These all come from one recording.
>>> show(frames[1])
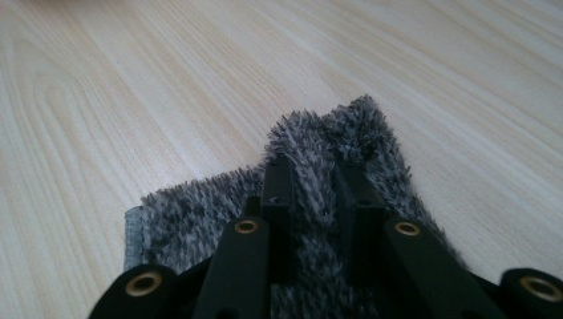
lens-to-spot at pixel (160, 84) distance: 150 mm
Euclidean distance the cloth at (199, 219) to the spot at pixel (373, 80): 99 mm
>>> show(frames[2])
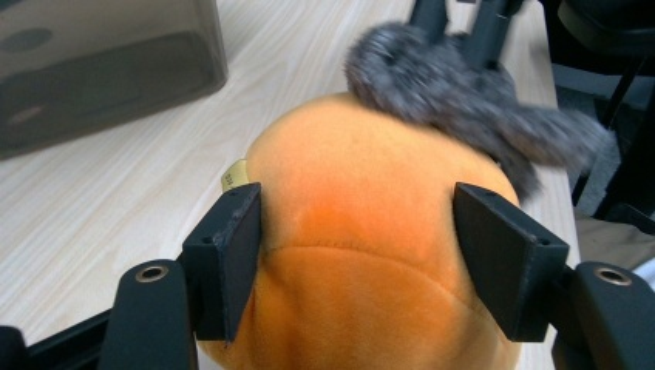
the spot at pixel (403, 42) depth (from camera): 125 mm
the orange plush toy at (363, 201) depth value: 88 mm
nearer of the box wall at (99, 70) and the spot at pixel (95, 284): the spot at pixel (95, 284)
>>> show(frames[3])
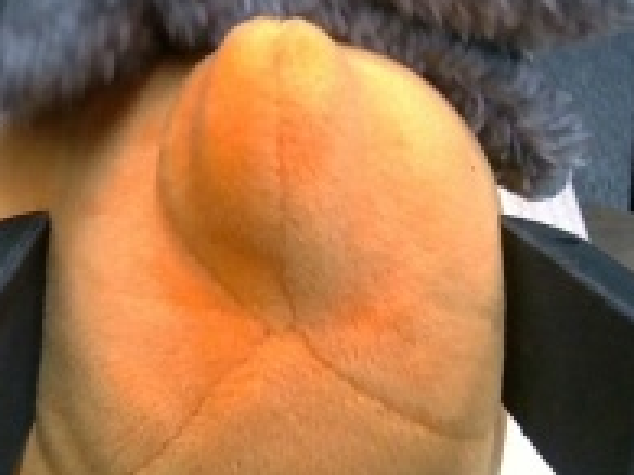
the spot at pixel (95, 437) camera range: 78 mm
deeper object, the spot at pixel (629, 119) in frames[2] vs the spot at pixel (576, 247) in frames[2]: the spot at pixel (629, 119) in frames[2]
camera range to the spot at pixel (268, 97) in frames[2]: 281 mm
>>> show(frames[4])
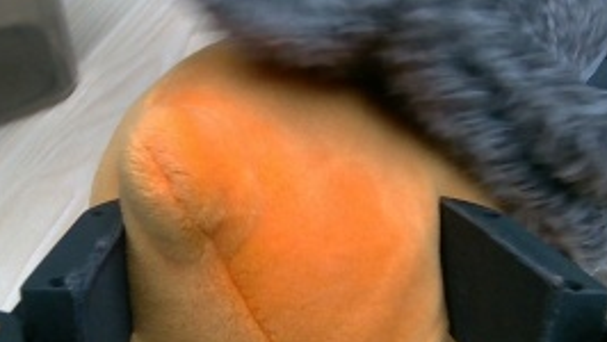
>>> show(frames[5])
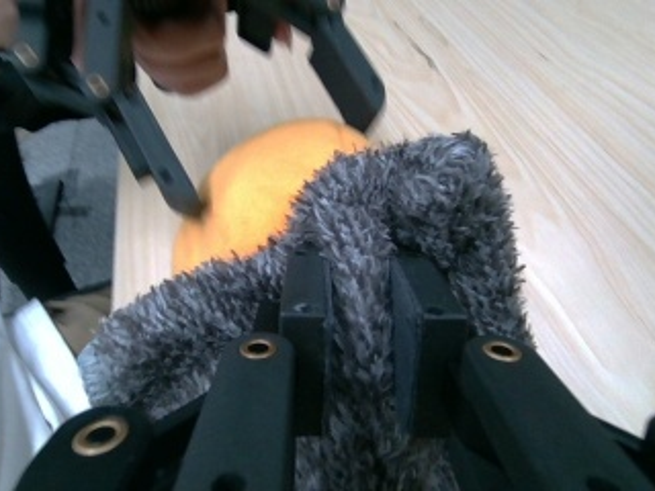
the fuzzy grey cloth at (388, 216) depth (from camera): 98 mm
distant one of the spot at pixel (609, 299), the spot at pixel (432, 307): the spot at pixel (609, 299)
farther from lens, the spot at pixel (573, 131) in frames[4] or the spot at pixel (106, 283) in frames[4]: the spot at pixel (573, 131) in frames[4]
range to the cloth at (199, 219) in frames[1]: 95 mm
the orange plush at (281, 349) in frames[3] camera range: 80 mm
